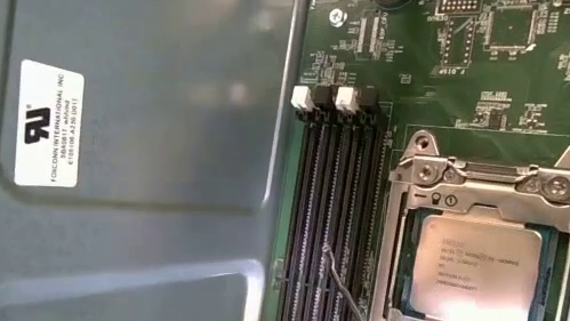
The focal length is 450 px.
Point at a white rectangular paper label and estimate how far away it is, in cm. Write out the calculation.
Location: (50, 91)
Opposite edges: (45, 185), (52, 67)
Size in pixels = sqrt((52 - 45)^2 + (185 - 67)^2) = 118 px
Real size ≈ 3.0 cm
Depth = focal length * real size / size in pixels = 450 * 3.0 / 118 = 11.4 cm
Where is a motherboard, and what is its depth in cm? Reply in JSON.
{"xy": [479, 195], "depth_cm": 16.4}
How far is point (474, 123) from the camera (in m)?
0.172
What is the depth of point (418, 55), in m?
0.181
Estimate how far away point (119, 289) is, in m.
0.143
